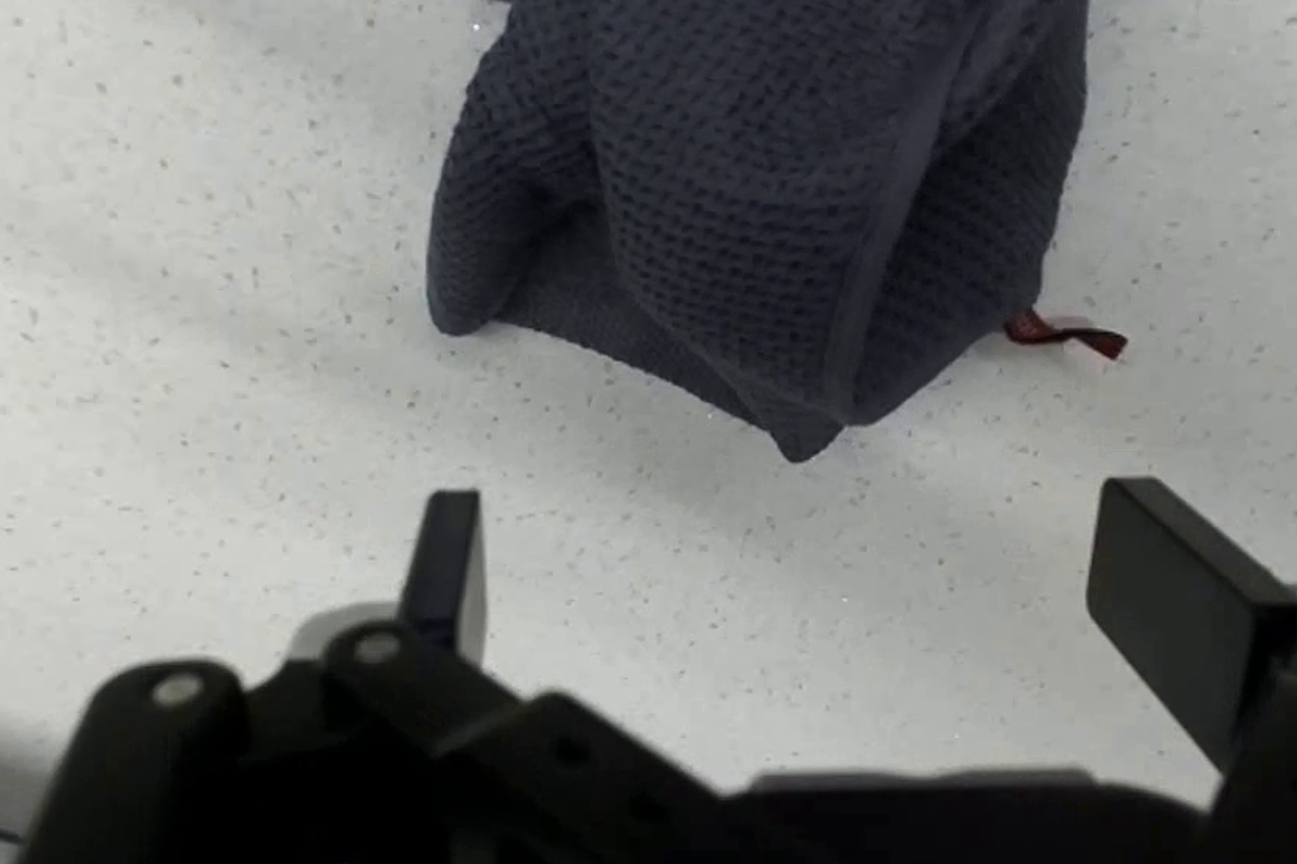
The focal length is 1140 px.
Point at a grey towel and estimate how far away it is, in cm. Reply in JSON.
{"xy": [797, 137], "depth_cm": 22.7}
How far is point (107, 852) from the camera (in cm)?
8.8
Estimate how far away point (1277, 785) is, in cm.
8.6
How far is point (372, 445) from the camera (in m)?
0.36
